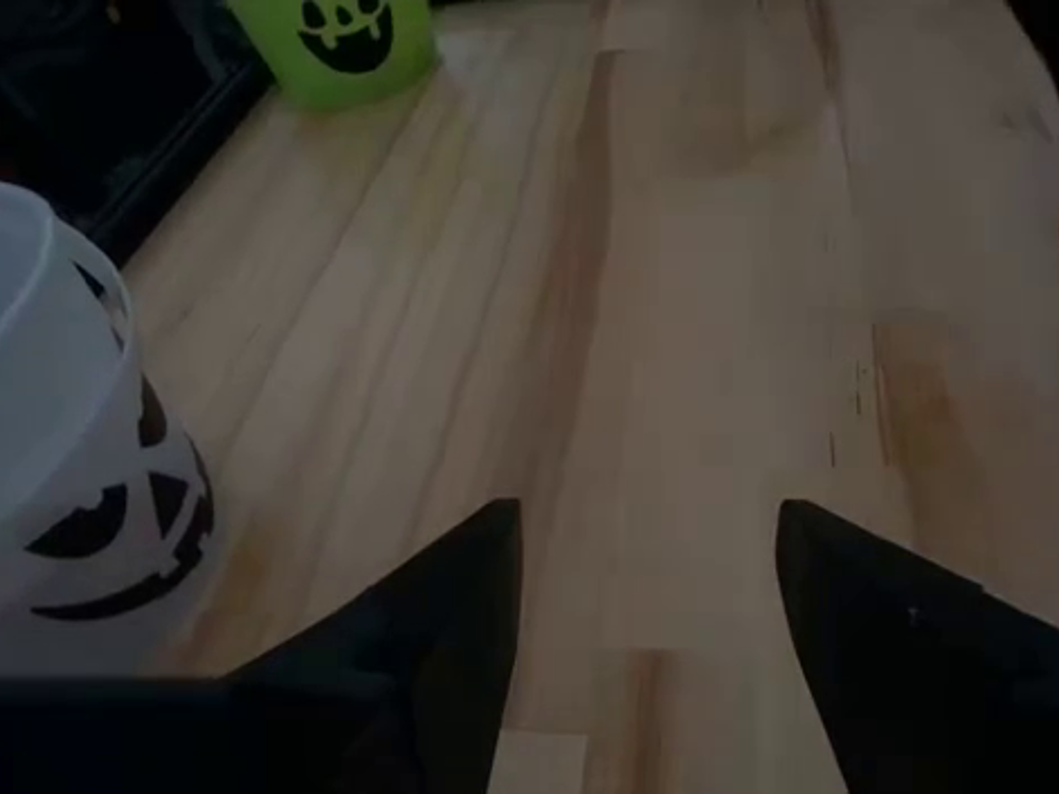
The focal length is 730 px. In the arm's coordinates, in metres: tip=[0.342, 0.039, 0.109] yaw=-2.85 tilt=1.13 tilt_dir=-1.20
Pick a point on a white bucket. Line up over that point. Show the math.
White bucket: pixel (41, 507)
Going straight down, the gripper lands at: (705, 780)
Error right in the image ≈ -0.161 m
Error up in the image ≈ 0.049 m
Image right, in the arm's axes = (cos(yaw), sin(yaw)) = (cos(-2.85), sin(-2.85)) = (-0.958, -0.287)
Image up, in the arm's axes = (-sin(yaw), cos(yaw)) = (0.287, -0.958)
Move = error right × image right + error up × image up = -0.161 × (-0.958, -0.287) + 0.049 × (0.287, -0.958) = (0.168, -0.001) m
New position = tip + move = (0.342, 0.039) + (0.168, -0.001) = (0.510, 0.038) m
Length of the move = √(0.168² + (-0.001)²) = 0.168 m
Already lined up (within 0.02 m)? 0.168 ≥ 0.02, so no
